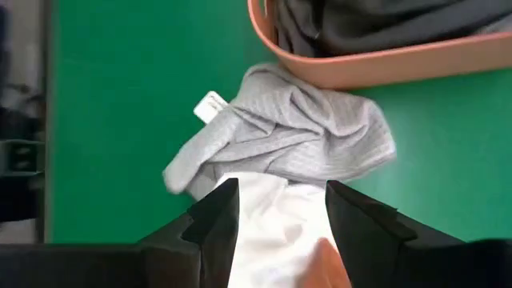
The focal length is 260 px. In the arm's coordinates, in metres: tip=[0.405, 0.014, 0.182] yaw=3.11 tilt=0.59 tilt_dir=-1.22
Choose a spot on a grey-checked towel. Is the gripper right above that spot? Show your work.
Grey-checked towel: pixel (296, 132)
Spot straight below the gripper: (305, 190)
Offset right in the picture ≈ -0.007 m
Offset up in the picture ≈ 0.054 m
Picture right, in the arm's axes = (cos(yaw), sin(yaw)) = (cos(3.11), sin(3.11)) = (-1.000, 0.032)
Picture up, in the arm's axes = (-sin(yaw), cos(yaw)) = (-0.032, -1.000)
Move = offset right * picture right + offset up * picture up = -0.007 * (-1.000, 0.032) + 0.054 * (-0.032, -1.000) = (0.005, -0.054) m
Target = tip + move = (0.405, 0.014) + (0.005, -0.054) = (0.410, -0.040) m
Distance to move = sqrt(0.005^2 + (-0.054)^2) = 0.054 m
Lined up (within 0.02 m)? 0.054 >= 0.02, so no
